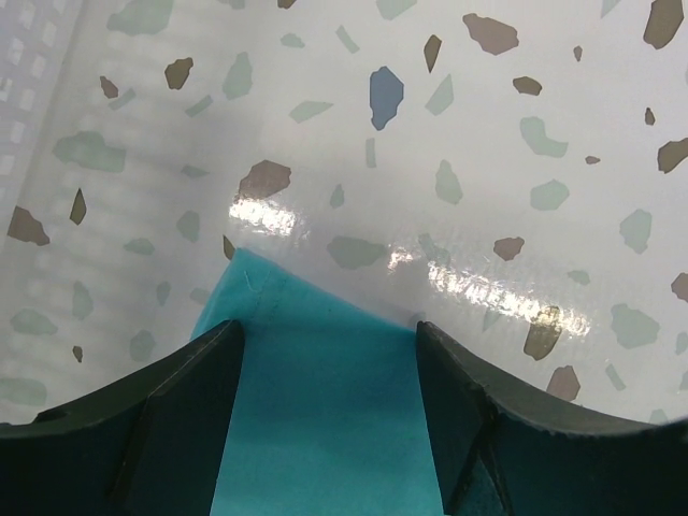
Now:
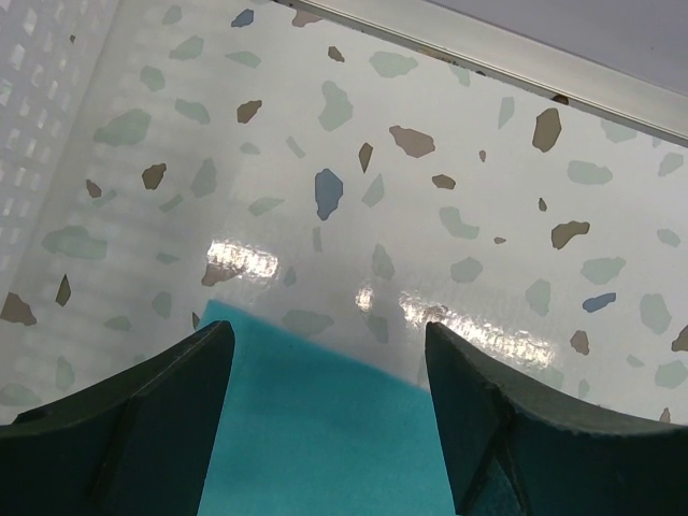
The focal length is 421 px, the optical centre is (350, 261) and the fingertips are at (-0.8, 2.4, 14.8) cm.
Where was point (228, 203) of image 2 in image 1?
[266, 107]
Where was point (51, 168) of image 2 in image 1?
[56, 54]
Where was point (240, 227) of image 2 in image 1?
[279, 136]
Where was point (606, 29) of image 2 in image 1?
out of view
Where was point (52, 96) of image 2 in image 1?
out of view
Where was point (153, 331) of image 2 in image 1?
[178, 257]
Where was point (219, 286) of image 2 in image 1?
[254, 205]
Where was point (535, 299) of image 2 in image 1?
[632, 233]
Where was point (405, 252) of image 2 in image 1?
[476, 171]
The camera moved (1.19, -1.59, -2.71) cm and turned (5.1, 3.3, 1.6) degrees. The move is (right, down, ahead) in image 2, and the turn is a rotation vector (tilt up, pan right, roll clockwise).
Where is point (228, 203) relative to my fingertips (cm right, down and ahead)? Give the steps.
Match in image 1: (266, 107)
Lens distortion: small
With the camera's turn undone = (266, 107) rotated by (-5.1, -3.3, -1.6) degrees = (239, 149)
Parallax in y = 149 − 203 = -54 px
Pixels from centre = 149 − 261 = -112 px
Depth = (focal length × move down − pixels from centre × move ahead) / parallax = (421 × (-1.59) − (-112) × (-2.71)) / (-54) = (-669.39 − 303.52) / (-54) = -972.91 / (-54) = 18.0 cm
Right of the camera = (x − centre x) × depth / focal length = (228 − 350) × 18.0 / 421 = -5.2 cm
Down from the camera = (y − centre y) × depth / focal length = (203 − 261) × 18.0 / 421 = -2.5 cm
From the fingertips = (right, down, depth) − fingertips = (-5.2, -2.5, 18.0) − (-0.8, 2.4, 14.8) = (-4.4, -4.9, 3.2) cm
Is that point where the fingertips would close? no
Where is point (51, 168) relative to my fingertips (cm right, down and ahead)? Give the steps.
Match in image 1: (56, 54)
Lens distortion: small
With the camera's turn undone = (56, 54) rotated by (-5.1, -3.3, -1.6) degrees = (26, 100)
Parallax in y = 100 − 168 = -68 px
Pixels from centre = 100 − 261 = -161 px
Depth = (focal length × move down − pixels from centre × move ahead) / parallax = (421 × (-1.59) − (-161) × (-2.71)) / (-68) = (-669.39 − 436.31) / (-68) = -1105.7 / (-68) = 16.3 cm
Right of the camera ≈ -11.8 cm
Down from the camera ≈ -3.6 cm
From the fingertips = (right, down, depth) − fingertips = (-11.8, -3.6, 16.3) − (-0.8, 2.4, 14.8) = (-11.0, -6.0, 1.5) cm
Is that point where the fingertips would close? no
